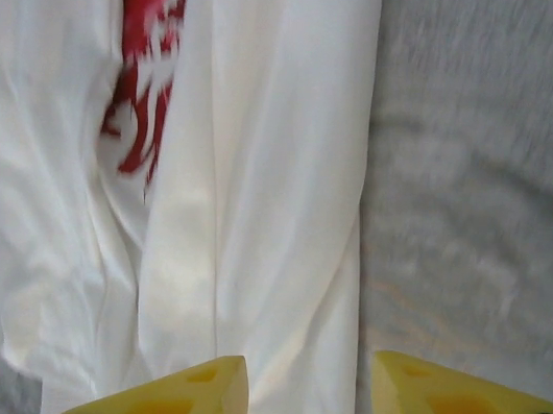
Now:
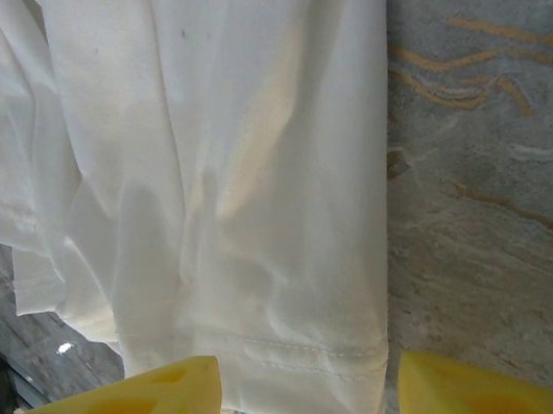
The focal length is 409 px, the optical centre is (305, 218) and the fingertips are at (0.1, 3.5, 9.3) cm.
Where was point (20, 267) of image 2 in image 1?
[48, 404]
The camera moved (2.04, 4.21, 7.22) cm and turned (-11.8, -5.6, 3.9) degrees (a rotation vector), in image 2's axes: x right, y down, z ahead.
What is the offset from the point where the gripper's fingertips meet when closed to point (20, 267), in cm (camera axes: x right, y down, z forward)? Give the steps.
In image 1: (48, 404)
Lens distortion: small
Without the rotation = (48, 404) rotated by (11.8, 5.6, -3.9) degrees = (125, 317)
Parallax in x = 125 − 20 = 105 px
Pixels from centre = 125 − 305 = -180 px
Depth = (focal length × move right − pixels from centre × move ahead) ÷ parallax = (409 × 2.04 − (-180) × 7.22) ÷ 105 = (834.36 − (-1299.6)) ÷ 105 = 2133.96 ÷ 105 = 20.3 cm
Right of the camera ≈ -14.3 cm
Down from the camera ≈ 2.5 cm
From the fingertips = (right, down, depth) − fingertips = (-14.3, 2.5, 20.3) − (0.1, 3.5, 9.3) = (-14.4, -1.0, 11.0) cm
Between the fingers? no
